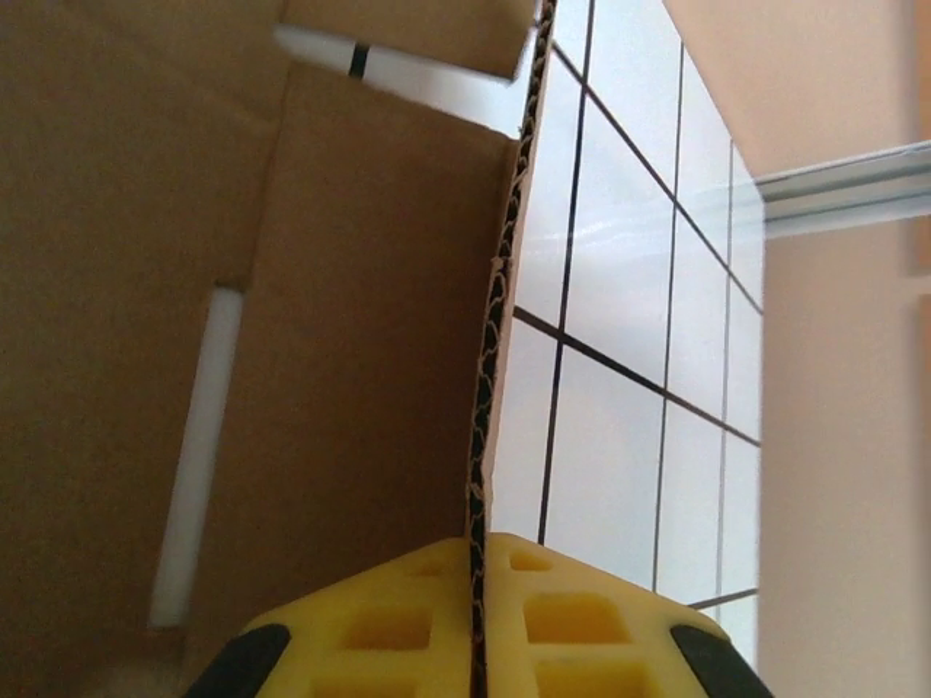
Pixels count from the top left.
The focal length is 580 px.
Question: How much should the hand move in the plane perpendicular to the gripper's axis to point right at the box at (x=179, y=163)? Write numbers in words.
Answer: Five centimetres to the left, six centimetres up.

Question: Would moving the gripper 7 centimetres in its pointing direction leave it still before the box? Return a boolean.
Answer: False

